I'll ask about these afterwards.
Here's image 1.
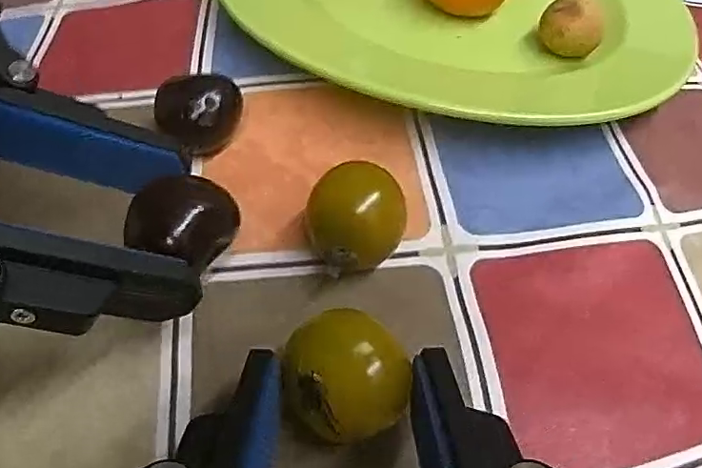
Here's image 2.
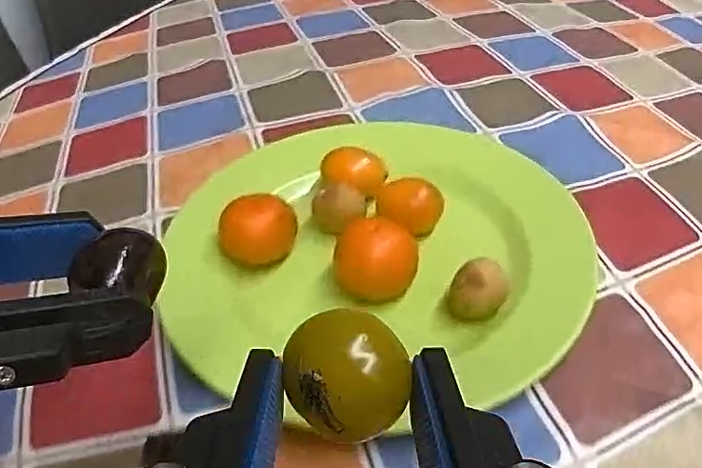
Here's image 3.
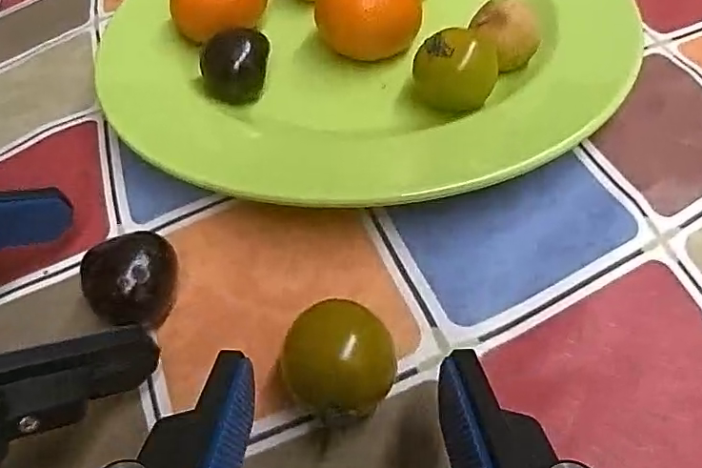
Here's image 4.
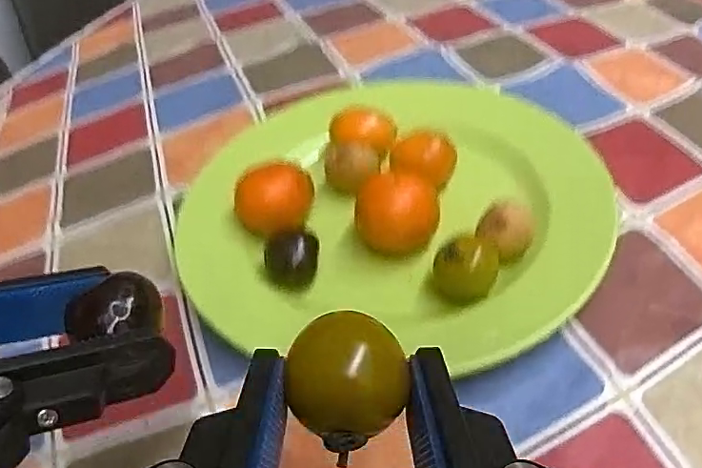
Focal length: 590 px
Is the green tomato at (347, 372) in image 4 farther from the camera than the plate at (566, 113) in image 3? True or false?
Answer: False
